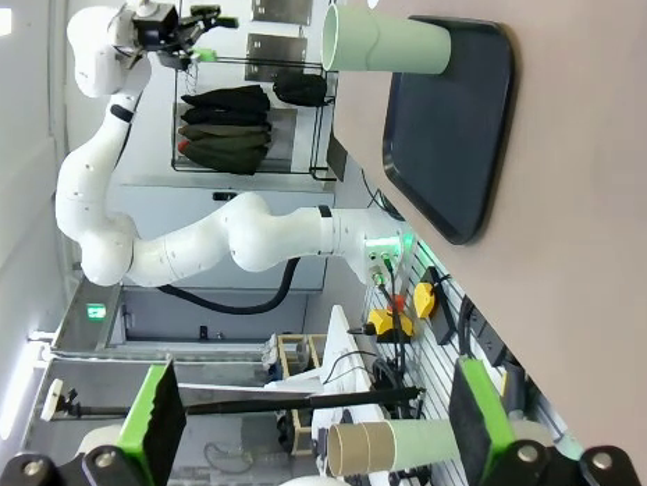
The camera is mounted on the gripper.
Q1. Identify whichever of the spot at pixel <27, 433> and the spot at pixel <612, 322> lies farther from the camera.
A1. the spot at pixel <27, 433>

Q2. Camera-to-spot at pixel <56, 234> range? [cm]
A2. 407 centimeters

Q3. Am I right that the spot at pixel <219, 436> is closer to the camera than the spot at pixel <28, 365>, or not? True or false?
A3. false

Q4. What's the camera depth reading for the spot at pixel <566, 81>? [cm]
A4. 40 centimeters

Q5. Tell me the distance between the camera and the spot at pixel <380, 269>. [cm]
A5. 111 centimeters

Q6. How much is the distance from the spot at pixel <566, 81> to the spot at pixel <27, 433>? [cm]
A6. 396 centimeters

